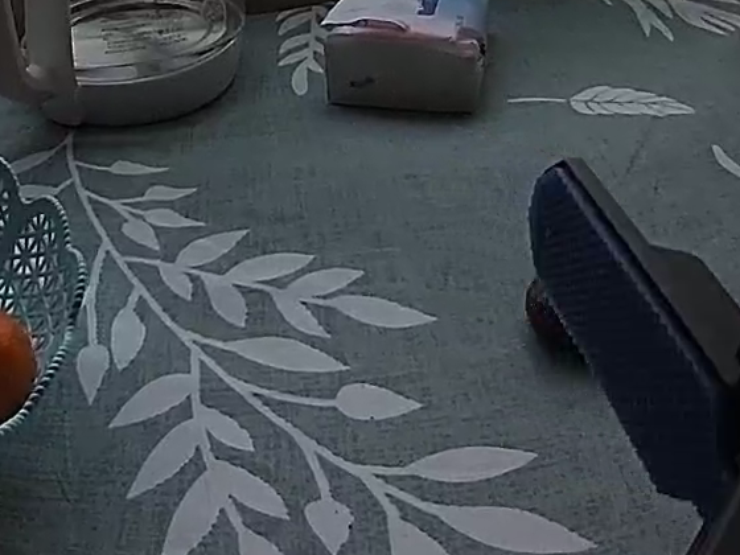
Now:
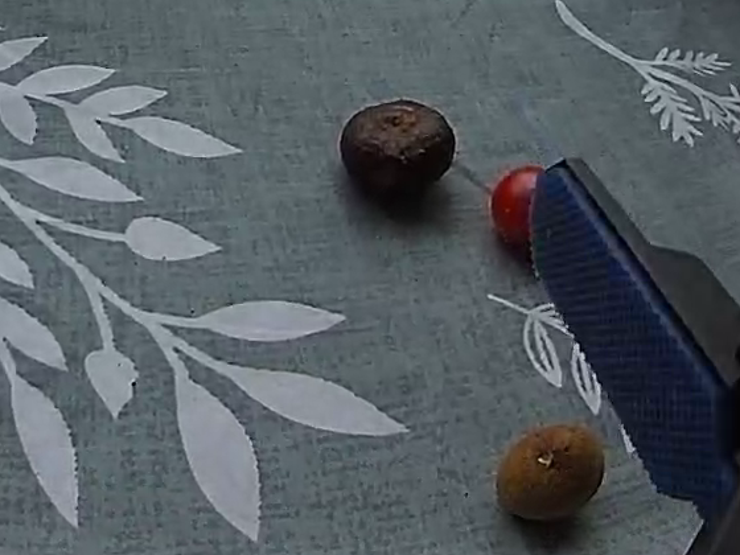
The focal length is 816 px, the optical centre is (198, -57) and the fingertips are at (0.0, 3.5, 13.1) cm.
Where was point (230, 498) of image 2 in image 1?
out of view
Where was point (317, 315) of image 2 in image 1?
[513, 455]
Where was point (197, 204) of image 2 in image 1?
[399, 368]
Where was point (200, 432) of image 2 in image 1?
out of view
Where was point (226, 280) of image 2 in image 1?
[430, 432]
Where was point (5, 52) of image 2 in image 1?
[211, 245]
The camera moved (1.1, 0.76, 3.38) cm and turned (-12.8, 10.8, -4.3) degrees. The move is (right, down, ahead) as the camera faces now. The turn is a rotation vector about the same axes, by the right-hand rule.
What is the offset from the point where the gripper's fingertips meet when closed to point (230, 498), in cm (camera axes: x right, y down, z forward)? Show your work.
Match in image 1: out of view, so can't triangulate
Estimated depth ≈ 16.6 cm
Right of the camera ≈ 0.8 cm
Down from the camera ≈ 13.6 cm
From the fingertips = (right, down, depth) − fingertips = (0.8, 13.6, 16.6) − (0.0, 3.5, 13.1) = (0.8, 10.1, 3.5) cm
Would closing now pinch that exact spot? no
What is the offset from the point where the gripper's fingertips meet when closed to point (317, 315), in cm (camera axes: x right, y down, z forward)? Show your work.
Match in image 1: (513, 455)
Lens distortion: too large to triangulate
Estimated depth ≈ 22.2 cm
Right of the camera ≈ 3.5 cm
Down from the camera ≈ 11.0 cm
From the fingertips = (right, down, depth) − fingertips = (3.5, 11.0, 22.2) − (0.0, 3.5, 13.1) = (3.5, 7.5, 9.1) cm
Would closing now pinch that exact spot? no
